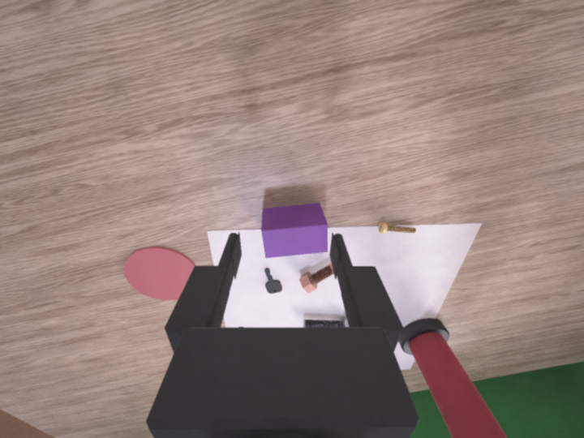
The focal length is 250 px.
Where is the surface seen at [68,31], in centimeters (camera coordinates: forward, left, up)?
(20.8, 19.0, 15.9)

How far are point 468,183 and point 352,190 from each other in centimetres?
15.0

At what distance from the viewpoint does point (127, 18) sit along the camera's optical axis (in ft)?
0.679

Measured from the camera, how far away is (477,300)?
438mm

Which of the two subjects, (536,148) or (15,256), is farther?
(15,256)

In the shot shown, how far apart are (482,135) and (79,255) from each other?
1.711 ft

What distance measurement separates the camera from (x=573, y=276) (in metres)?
0.423

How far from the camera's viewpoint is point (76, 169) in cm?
26.8

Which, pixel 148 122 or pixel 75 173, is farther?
pixel 75 173

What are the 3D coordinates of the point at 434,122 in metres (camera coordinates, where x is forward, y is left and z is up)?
(0.271, -0.157, 0.106)

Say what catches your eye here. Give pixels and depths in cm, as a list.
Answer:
- coaster [158, 272]: 34.5 cm
- block [294, 230]: 26.7 cm
- bolt [392, 228]: 32.7 cm
- key [272, 283]: 37.1 cm

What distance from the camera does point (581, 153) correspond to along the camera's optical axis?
0.304 meters

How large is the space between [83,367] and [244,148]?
0.516 meters

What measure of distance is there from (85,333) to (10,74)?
38.0cm

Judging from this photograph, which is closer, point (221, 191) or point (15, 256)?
point (221, 191)

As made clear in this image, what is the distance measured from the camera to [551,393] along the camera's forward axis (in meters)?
0.586

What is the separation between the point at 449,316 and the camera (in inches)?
17.98

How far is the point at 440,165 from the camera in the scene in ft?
0.978
